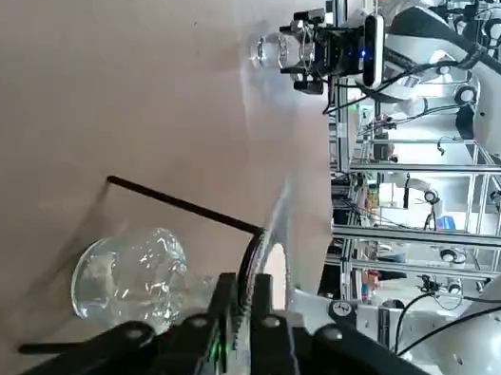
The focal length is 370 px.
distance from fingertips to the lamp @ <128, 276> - 0.12 metres
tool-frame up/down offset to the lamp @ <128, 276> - down: 0.03 metres
